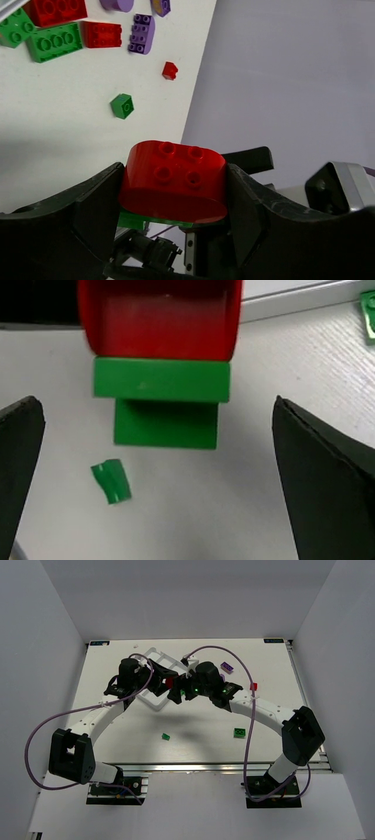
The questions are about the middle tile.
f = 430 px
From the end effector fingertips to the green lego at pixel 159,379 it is 0.058 m.
